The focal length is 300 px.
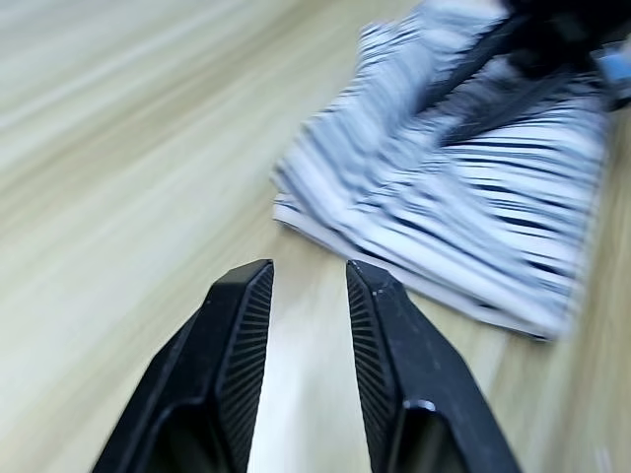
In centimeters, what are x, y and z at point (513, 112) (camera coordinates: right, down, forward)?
(12.8, -9.2, 19.5)

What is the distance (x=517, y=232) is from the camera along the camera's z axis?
6.48 inches

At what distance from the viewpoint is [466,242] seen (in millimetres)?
163

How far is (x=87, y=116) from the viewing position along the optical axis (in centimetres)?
24.0

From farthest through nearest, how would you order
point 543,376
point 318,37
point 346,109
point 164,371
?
point 318,37 > point 346,109 > point 543,376 > point 164,371

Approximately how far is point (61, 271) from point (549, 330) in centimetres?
25.7

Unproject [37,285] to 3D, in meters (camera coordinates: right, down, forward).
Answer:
(-0.152, 0.017, 0.161)

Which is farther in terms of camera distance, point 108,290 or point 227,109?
point 227,109

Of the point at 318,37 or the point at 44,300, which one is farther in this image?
the point at 318,37

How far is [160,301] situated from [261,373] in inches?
4.03

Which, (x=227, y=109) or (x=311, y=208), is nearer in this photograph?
(x=311, y=208)

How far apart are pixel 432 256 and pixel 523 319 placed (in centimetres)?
5.2

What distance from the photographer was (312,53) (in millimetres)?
293

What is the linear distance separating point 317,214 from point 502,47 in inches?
6.88

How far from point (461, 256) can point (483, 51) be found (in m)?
0.147

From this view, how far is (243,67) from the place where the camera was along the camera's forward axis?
28.1cm

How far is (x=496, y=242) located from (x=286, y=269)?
115 millimetres

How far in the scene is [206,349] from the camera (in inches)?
2.32

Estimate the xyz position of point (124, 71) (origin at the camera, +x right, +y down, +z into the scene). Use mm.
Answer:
(-180, -170, 278)

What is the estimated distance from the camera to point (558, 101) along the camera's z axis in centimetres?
19.8

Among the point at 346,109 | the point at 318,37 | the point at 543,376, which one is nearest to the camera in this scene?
the point at 543,376

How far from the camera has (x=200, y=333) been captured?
0.062 metres

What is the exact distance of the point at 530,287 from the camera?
0.151 m
